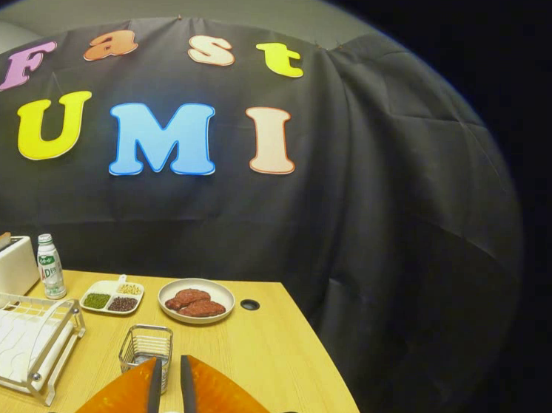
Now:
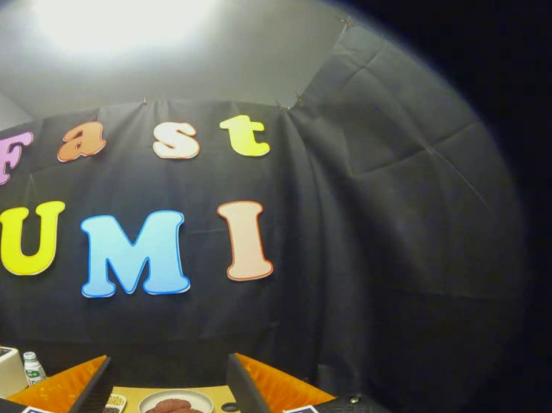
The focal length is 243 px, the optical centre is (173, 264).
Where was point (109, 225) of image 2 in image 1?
[141, 111]
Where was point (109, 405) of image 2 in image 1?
[126, 295]
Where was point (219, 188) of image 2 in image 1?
[250, 95]
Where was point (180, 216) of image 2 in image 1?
[211, 110]
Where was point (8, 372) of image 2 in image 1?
[18, 264]
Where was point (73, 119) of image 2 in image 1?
[101, 29]
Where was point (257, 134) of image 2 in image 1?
[292, 60]
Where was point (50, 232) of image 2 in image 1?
[75, 118]
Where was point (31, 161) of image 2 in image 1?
[53, 63]
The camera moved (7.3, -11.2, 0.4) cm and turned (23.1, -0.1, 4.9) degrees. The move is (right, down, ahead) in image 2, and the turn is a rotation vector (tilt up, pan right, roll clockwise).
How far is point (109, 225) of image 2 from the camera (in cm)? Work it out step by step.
Same point in image 1: (141, 111)
Lens distortion: too large to triangulate
Depth ≈ 81.9 cm
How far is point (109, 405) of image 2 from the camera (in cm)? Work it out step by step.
Same point in image 1: (126, 295)
Lens distortion: too large to triangulate
Depth ≈ 56.2 cm
